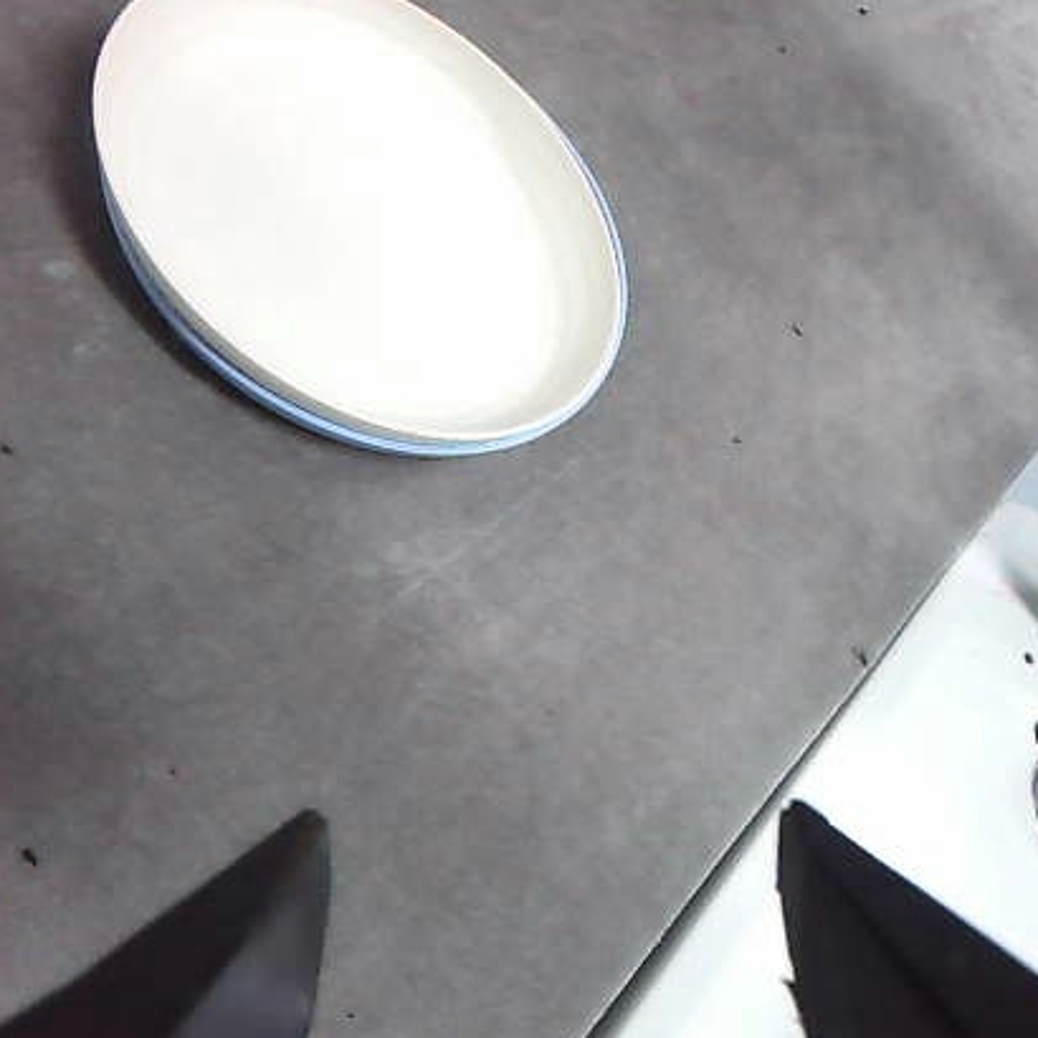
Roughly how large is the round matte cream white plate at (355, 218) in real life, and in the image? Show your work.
Actual span: about 20.4 cm
Opposite edges: (117, 17), (580, 403)
Span in the image = sqrt((580 - 117)^2 + (403 - 17)^2) = 603 px
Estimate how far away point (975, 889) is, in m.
0.460
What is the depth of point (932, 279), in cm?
61.1
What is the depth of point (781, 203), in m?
0.575
